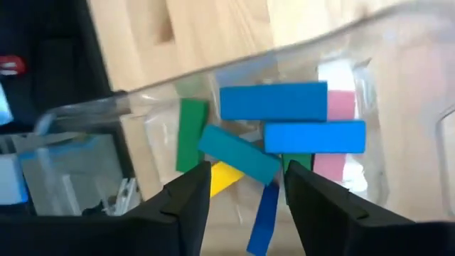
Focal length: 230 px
I need the width of the blue bar at (332, 137). [cm] Answer: 2.4
How long is the blue bar at (332, 137), measured along its longest visible side? [cm] Answer: 7.6
